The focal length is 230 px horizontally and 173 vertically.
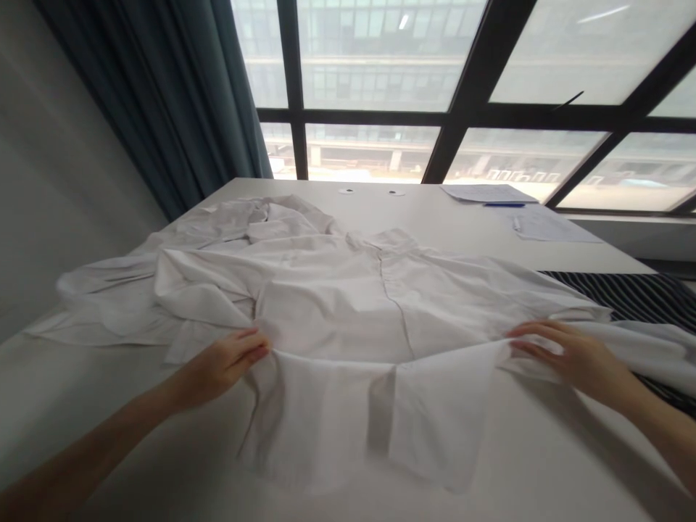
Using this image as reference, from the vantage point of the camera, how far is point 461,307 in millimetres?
425

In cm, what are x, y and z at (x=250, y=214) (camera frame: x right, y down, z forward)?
(-27.0, -17.0, 60.4)

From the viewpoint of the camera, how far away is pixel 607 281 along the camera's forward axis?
1.603ft

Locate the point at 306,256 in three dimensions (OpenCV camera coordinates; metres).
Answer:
(-0.087, -0.011, 0.456)

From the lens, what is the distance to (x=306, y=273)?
41.5cm

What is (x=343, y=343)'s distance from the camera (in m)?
0.351

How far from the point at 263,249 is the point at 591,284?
65.5cm

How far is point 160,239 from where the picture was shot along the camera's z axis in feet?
1.731

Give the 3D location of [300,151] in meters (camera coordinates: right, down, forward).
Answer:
(-0.276, -0.826, 1.264)

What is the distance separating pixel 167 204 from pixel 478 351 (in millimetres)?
1676

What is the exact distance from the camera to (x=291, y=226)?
1.798ft

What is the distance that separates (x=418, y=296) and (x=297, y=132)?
1.298m

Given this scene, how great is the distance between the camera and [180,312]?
13.14 inches

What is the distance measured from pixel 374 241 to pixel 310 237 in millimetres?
172

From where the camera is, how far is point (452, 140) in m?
1.220

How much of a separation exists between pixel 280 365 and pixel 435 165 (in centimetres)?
150.3

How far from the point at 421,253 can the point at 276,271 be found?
343 millimetres

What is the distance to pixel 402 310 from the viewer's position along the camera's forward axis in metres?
0.349
